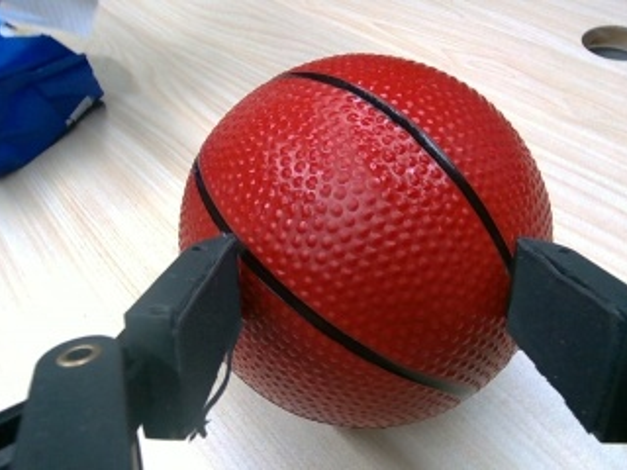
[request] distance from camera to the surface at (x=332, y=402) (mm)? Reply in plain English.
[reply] The depth of the surface at (x=332, y=402) is 97 millimetres.
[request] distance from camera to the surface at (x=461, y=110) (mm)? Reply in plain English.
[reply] The depth of the surface at (x=461, y=110) is 93 millimetres.
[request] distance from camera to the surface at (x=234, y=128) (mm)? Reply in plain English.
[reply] The depth of the surface at (x=234, y=128) is 101 millimetres.
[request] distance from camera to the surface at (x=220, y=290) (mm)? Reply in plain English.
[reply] The depth of the surface at (x=220, y=290) is 78 millimetres.
